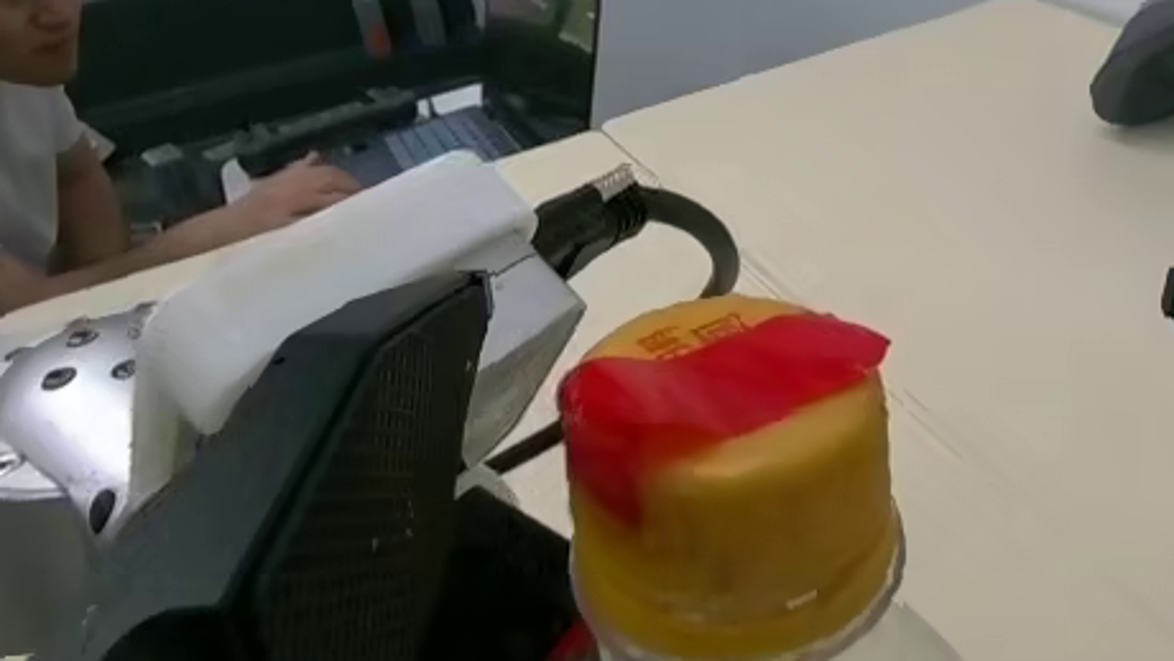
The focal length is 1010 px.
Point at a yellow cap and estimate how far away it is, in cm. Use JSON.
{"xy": [754, 549], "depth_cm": 7.9}
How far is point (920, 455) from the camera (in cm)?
39.2
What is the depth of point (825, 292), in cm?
49.3
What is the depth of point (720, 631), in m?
0.082
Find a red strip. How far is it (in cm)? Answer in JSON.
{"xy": [634, 412], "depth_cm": 8.1}
